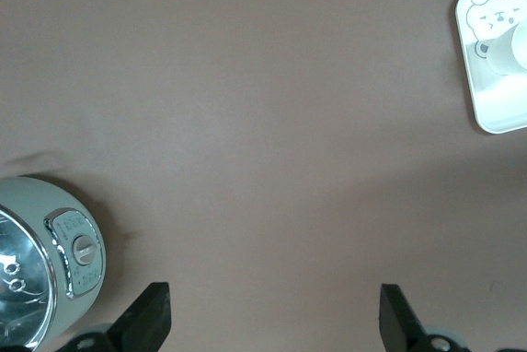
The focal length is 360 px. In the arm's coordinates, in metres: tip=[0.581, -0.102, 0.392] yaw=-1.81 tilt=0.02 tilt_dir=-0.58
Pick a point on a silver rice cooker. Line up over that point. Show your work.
Silver rice cooker: at (51, 244)
Where the gripper would land: (289, 191)
Error right in the picture ≈ -0.295 m
Error up in the picture ≈ -0.045 m
Picture right, in the arm's axes = (cos(yaw), sin(yaw)) = (cos(-1.81), sin(-1.81)) = (-0.237, -0.972)
Picture up, in the arm's axes = (-sin(yaw), cos(yaw)) = (0.972, -0.237)
Move = error right × picture right + error up × picture up = -0.295 × (-0.237, -0.972) + (-0.045) × (0.972, -0.237) = (0.026, 0.297) m
New position = tip + move = (0.581, -0.102) + (0.026, 0.297) = (0.607, 0.195) m
Length of the move = √(0.026² + 0.297²) = 0.298 m
Already lined up (within 0.02 m)? 0.298 ≥ 0.02, so no
